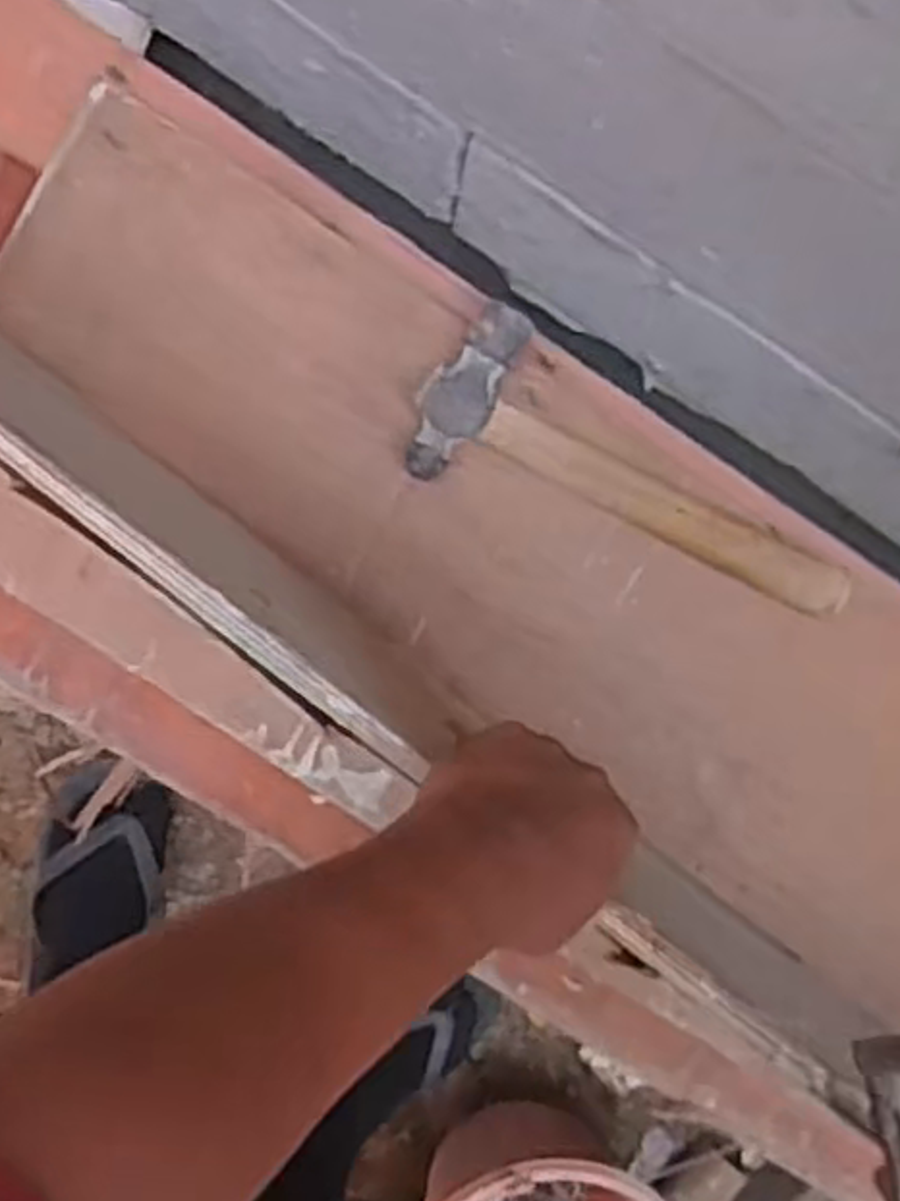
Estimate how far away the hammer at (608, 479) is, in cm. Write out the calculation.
Edges: (469, 325), (834, 615)
Physical size across the view ≈ 28.8 cm
Size in pixels = √((834 - 469)² + (615 - 325)²) = 466 px
Focal length ≈ 1250 px
Distance = focal length × physical size / size in pixels = 1250 × 28.8 / 466 = 77.3 cm
